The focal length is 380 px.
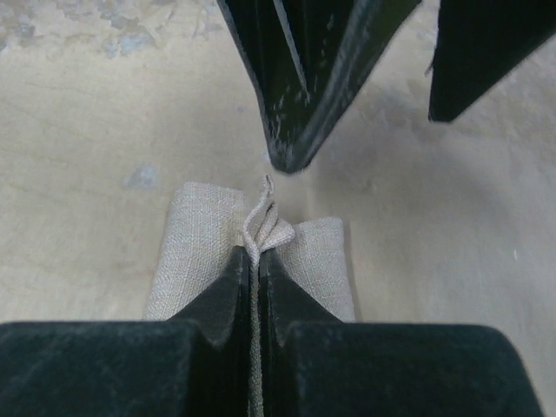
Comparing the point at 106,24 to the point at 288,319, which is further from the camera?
the point at 106,24

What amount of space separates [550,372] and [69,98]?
26.8cm

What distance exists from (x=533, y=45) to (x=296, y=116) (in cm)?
10.2

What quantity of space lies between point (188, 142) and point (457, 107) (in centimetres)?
13.1

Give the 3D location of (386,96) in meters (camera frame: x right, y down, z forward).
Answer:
(0.061, -0.064, 0.219)

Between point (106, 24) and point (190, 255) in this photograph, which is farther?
point (106, 24)

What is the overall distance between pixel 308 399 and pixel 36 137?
0.731 ft

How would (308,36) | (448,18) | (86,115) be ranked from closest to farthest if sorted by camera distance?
(308,36) < (448,18) < (86,115)

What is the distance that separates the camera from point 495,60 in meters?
0.157

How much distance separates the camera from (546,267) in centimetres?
16.8

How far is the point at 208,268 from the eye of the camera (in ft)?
0.479

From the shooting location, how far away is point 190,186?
16.7 centimetres

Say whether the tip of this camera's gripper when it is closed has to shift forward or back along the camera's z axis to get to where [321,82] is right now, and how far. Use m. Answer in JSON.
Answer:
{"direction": "back", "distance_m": 0.050}

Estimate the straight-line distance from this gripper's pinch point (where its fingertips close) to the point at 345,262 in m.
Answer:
0.037

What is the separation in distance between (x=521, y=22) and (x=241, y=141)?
0.128 meters

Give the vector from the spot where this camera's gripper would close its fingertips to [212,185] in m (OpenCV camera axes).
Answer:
(-0.020, -0.028, 0.020)

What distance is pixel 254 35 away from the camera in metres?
0.112

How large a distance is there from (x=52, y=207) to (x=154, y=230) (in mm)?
54

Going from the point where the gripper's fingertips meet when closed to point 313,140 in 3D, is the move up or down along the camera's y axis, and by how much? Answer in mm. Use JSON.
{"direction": "up", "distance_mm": 38}

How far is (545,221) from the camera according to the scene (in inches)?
7.09

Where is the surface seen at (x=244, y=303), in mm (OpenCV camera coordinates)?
(-8, 23, 91)

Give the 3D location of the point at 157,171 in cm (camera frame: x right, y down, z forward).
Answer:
(-6.1, -1.9, 18.9)

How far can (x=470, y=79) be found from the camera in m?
0.167

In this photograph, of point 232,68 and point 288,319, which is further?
point 232,68

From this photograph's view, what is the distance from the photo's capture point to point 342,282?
0.148 meters

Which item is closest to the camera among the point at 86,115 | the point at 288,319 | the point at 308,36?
the point at 288,319

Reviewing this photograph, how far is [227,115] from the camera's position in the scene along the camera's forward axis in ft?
0.689
